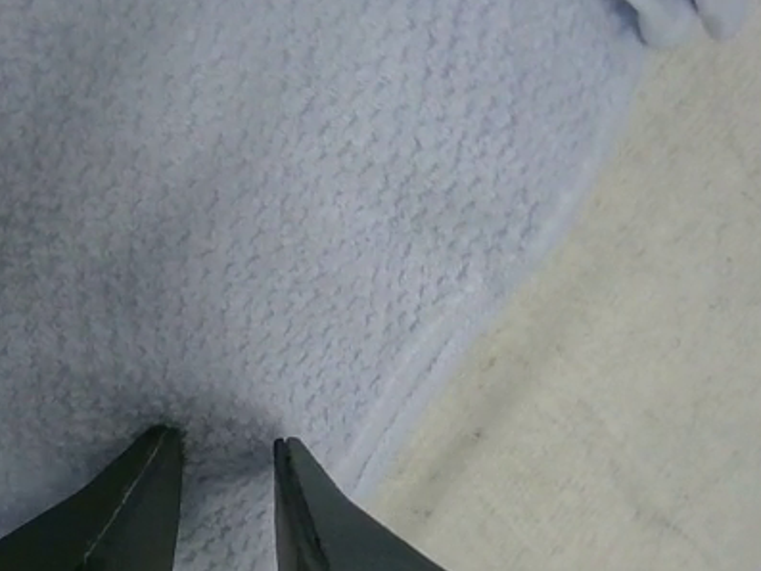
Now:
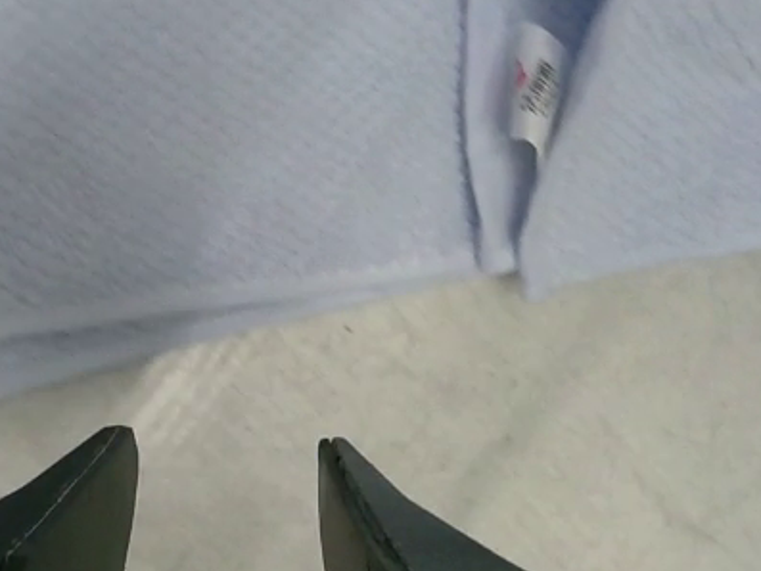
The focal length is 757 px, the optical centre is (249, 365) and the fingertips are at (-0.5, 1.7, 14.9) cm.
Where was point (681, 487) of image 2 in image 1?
[655, 476]
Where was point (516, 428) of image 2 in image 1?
[489, 419]
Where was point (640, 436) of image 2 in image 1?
[622, 421]
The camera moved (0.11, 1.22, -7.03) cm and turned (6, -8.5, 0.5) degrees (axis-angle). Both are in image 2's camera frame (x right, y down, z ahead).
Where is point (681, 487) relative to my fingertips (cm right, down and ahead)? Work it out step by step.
In image 1: (655, 476)
Lens distortion: small
Without the rotation = (655, 476) rotated by (-6, 8.5, -0.5) degrees = (827, 570)
Shift in x = 827 - 681 = 146 px
Pixels from centre = 827 - 249 = 578 px
Depth = (focal length * move right - pixels from centre * move ahead) / shift = (757 * 0.11 - 578 * (-7.03)) / 146 = (83.27 - (-4063.34)) / 146 = 4146.61 / 146 = 28.4 cm
Right of the camera ~ 16.4 cm
Down from the camera ~ 4.7 cm
Offset = (right, down, depth) - fingertips = (16.4, 4.7, 28.4) - (-0.5, 1.7, 14.9) = (16.9, 3.0, 13.5) cm
Would closing now pinch that exact spot? no
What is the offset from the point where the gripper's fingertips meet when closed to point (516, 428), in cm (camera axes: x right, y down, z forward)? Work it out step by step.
In image 1: (489, 419)
Lens distortion: small
Without the rotation = (489, 419) rotated by (-6, 8.5, -0.5) degrees = (625, 503)
Shift in x = 625 - 516 = 109 px
Pixels from centre = 625 - 249 = 376 px
Depth = (focal length * move right - pixels from centre * move ahead) / shift = (757 * 0.11 - 376 * (-7.03)) / 109 = (83.27 - (-2643.28)) / 109 = 2726.55 / 109 = 25.0 cm
Right of the camera = (x - centre x) * depth / focal length = (516 - 249) * 25.0 / 757 = 8.8 cm
Down from the camera = (y - centre y) * depth / focal length = (428 - 365) * 25.0 / 757 = 2.1 cm
Offset = (right, down, depth) - fingertips = (8.8, 2.1, 25.0) - (-0.5, 1.7, 14.9) = (9.3, 0.4, 10.1) cm
Would closing now pinch that exact spot? no
